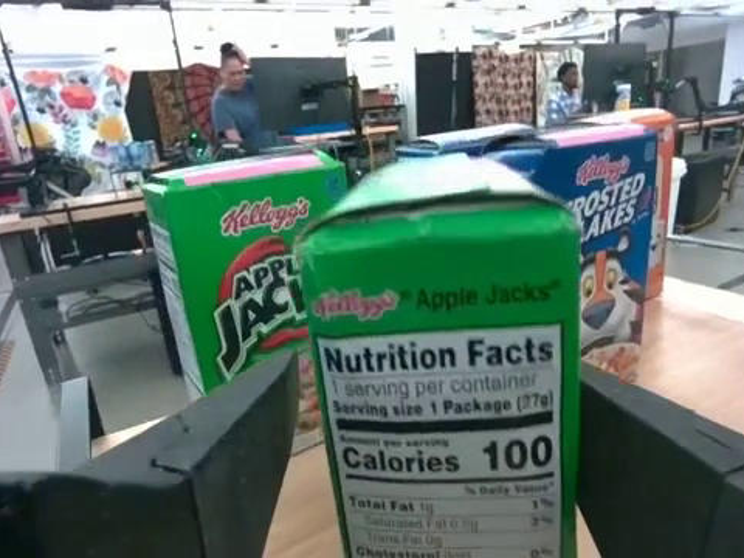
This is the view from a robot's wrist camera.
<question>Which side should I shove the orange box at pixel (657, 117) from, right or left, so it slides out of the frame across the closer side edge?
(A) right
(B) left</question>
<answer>B</answer>
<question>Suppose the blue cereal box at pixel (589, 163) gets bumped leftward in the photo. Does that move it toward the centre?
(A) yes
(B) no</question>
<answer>A</answer>
